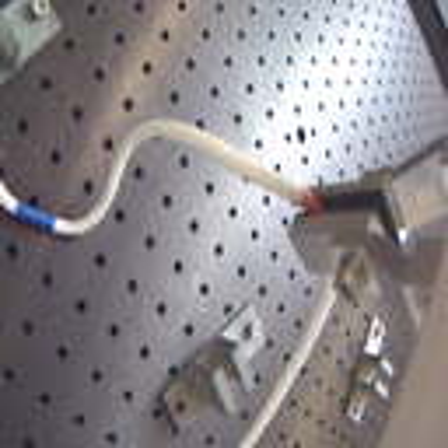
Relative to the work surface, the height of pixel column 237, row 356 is 2.8 cm.
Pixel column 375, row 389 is 2.7 cm above the work surface.
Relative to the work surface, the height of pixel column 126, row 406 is 0.0 cm.
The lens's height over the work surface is 22.7 cm.
